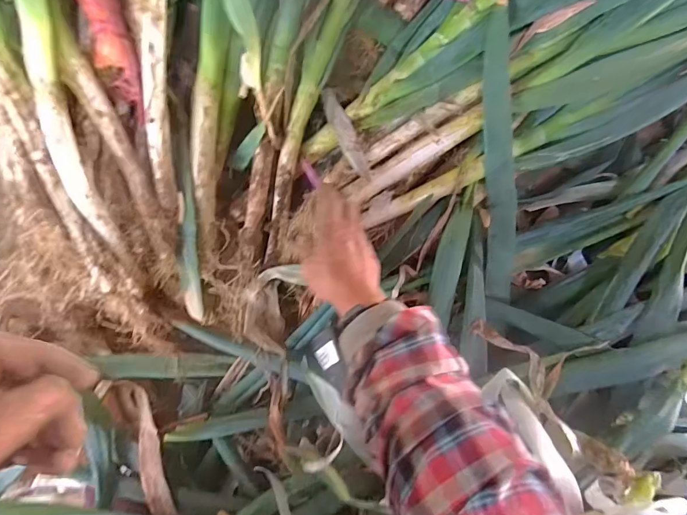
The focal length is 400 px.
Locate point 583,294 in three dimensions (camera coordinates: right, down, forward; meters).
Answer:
(0.323, 0.051, 0.519)

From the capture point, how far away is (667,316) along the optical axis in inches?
18.49

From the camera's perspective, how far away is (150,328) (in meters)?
0.528

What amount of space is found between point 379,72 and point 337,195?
20.1cm

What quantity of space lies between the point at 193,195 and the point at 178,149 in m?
0.069

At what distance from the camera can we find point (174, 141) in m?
0.527

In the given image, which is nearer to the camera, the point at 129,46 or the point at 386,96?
the point at 129,46

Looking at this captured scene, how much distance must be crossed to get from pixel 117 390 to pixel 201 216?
246 millimetres

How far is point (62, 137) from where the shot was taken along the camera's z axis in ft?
1.436

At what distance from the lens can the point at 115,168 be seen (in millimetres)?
499

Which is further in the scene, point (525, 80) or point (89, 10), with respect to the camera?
point (525, 80)

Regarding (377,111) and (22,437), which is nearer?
(22,437)

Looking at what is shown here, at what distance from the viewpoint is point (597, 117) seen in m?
0.492

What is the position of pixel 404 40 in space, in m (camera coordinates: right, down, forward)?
(0.082, -0.284, 0.538)

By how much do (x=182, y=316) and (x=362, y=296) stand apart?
301 millimetres

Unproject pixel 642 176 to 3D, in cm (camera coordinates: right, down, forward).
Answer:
(41.2, -11.1, 53.3)

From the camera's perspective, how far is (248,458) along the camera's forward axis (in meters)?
0.501

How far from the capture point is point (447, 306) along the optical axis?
1.614 feet

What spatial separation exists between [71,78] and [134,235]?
178mm

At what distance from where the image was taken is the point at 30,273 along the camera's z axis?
49.4 centimetres

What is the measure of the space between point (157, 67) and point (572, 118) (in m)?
0.492

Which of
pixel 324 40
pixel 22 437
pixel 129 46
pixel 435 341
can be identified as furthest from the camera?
pixel 324 40

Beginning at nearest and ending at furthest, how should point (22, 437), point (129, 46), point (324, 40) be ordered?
point (22, 437) → point (129, 46) → point (324, 40)
